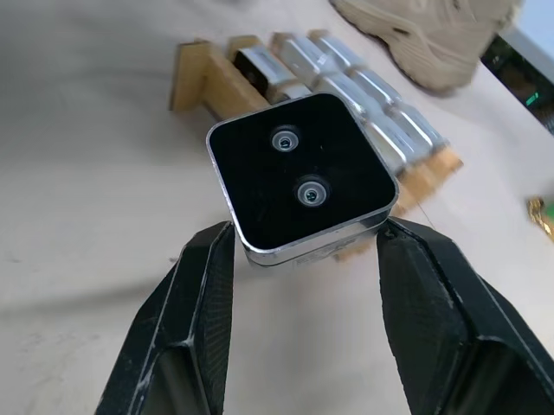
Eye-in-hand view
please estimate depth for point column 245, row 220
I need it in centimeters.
about 9.3 centimeters

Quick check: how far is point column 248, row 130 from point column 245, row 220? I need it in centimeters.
about 2.9 centimeters

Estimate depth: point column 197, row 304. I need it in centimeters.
about 6.4 centimeters

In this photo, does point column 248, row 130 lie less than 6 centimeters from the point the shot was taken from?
no

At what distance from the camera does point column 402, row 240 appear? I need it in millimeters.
about 83 millimeters

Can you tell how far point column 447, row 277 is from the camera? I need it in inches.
about 2.6 inches

